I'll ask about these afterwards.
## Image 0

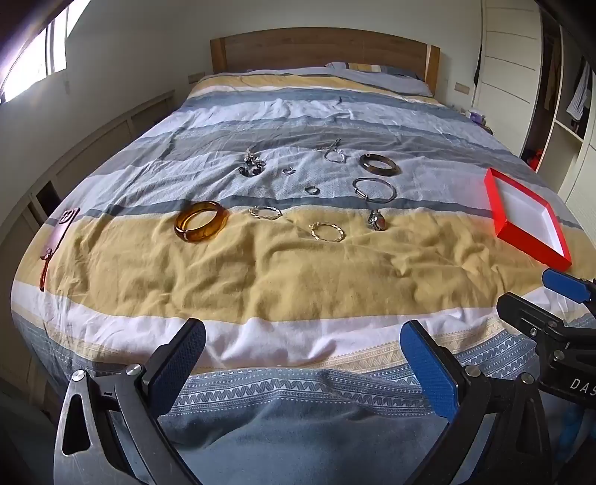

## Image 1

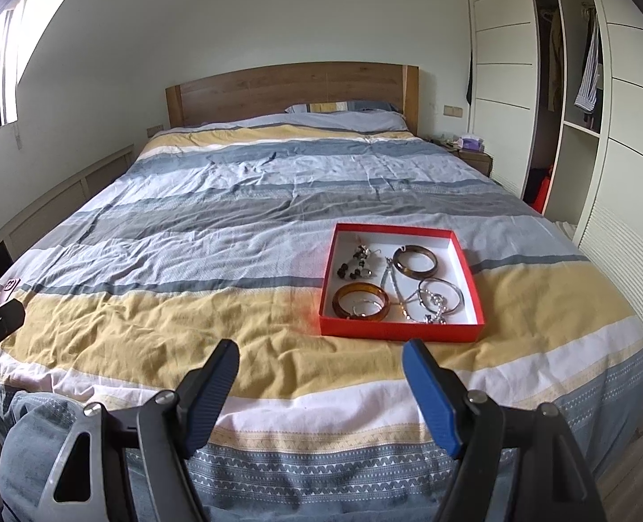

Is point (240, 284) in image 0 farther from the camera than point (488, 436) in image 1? yes
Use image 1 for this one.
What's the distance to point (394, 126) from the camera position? about 58.2 inches
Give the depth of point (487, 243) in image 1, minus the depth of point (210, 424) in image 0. 12.9 inches
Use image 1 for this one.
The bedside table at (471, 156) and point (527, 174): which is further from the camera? the bedside table at (471, 156)
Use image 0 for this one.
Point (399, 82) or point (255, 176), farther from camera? point (399, 82)
